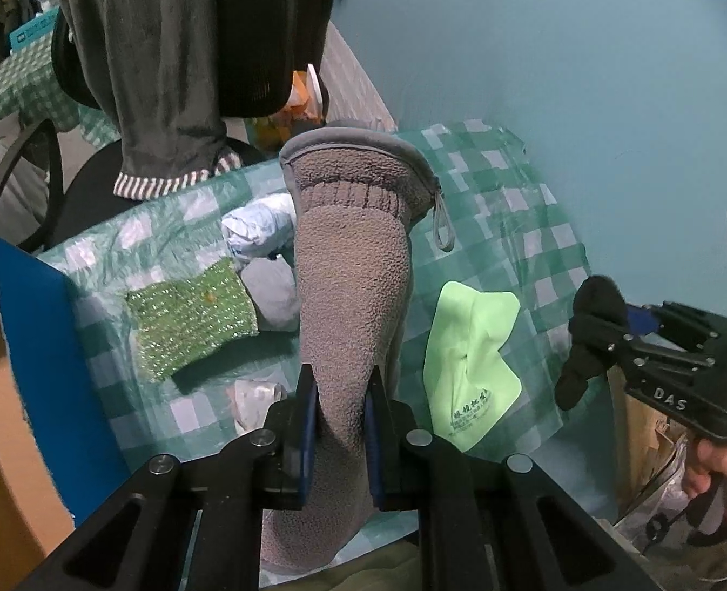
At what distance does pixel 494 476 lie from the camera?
6.9 cm

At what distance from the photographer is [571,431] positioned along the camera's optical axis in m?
0.325

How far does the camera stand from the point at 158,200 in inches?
10.66

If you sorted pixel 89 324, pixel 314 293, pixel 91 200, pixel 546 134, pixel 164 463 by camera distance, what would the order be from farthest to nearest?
pixel 91 200, pixel 546 134, pixel 89 324, pixel 314 293, pixel 164 463

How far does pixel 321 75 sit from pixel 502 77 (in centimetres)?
82.4

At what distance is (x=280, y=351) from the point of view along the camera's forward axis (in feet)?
0.891

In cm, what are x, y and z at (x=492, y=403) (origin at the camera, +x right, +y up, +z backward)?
(12.9, -10.7, -29.9)

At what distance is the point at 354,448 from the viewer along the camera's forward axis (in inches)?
4.13

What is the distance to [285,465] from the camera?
0.071m

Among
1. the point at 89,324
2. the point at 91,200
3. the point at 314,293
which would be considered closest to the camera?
the point at 314,293

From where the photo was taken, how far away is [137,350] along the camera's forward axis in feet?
0.786

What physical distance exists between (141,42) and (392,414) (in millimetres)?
573

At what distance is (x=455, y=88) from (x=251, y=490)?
0.619 metres

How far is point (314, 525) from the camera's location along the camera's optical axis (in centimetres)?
10.3

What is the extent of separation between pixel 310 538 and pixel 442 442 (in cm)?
7.3

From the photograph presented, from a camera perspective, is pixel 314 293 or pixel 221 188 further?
pixel 221 188

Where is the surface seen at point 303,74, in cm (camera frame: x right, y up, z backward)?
(-14.9, 58.8, -73.1)

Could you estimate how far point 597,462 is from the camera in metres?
0.326

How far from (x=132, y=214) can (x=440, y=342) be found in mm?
326

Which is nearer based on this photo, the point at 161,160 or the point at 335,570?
the point at 335,570

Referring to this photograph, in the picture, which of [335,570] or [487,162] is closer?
[335,570]

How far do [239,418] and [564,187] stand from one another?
0.461 meters

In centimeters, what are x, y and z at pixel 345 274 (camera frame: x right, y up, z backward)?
(-0.6, 0.7, -11.0)
